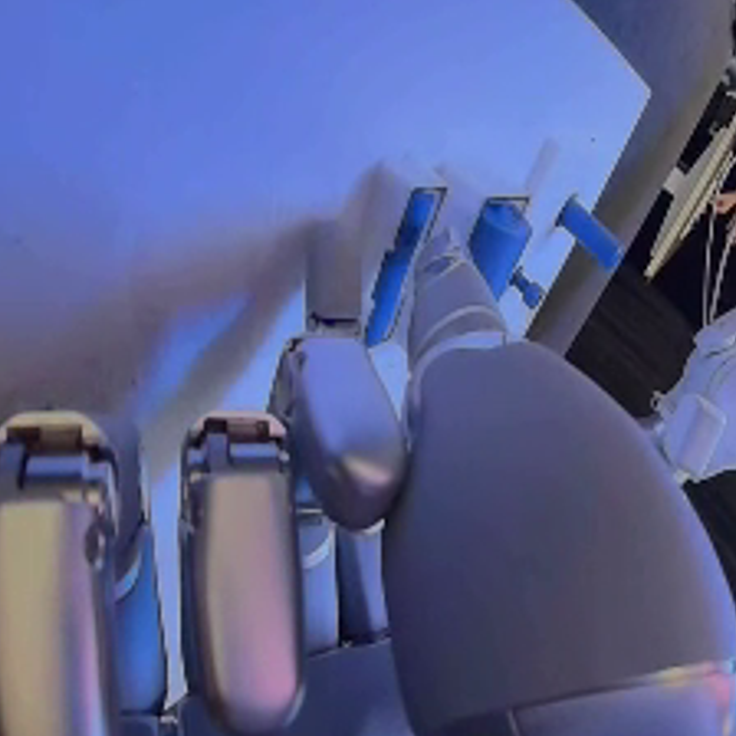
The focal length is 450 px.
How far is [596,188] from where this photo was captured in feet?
0.954

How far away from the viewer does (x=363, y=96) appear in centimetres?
11.2

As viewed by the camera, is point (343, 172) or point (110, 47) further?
point (343, 172)

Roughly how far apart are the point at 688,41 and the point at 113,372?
17.74 inches

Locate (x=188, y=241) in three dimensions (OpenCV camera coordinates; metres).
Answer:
(-0.043, -0.024, 0.100)

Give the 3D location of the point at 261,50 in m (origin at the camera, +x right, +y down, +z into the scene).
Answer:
(-0.024, -0.055, 0.086)

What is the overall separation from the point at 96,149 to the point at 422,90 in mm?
92

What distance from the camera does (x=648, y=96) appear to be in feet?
0.913

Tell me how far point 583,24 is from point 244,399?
19.3 centimetres

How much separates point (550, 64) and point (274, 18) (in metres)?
0.133

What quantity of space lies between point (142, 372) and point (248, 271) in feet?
0.119

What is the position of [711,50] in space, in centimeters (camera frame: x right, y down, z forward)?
(37.6, -29.0, 35.2)

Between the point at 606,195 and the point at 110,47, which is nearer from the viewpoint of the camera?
the point at 110,47

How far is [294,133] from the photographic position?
0.104 m

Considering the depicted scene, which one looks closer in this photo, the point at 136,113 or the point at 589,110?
the point at 136,113

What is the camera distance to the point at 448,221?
0.485ft

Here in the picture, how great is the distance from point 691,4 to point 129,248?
0.396 metres

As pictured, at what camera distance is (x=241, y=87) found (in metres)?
0.088

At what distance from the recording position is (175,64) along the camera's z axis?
75 mm

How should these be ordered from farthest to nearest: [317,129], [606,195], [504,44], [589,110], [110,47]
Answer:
[606,195], [589,110], [504,44], [317,129], [110,47]

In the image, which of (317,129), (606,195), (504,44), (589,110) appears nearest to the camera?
(317,129)

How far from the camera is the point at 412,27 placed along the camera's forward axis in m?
0.109

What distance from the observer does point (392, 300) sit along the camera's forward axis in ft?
0.509
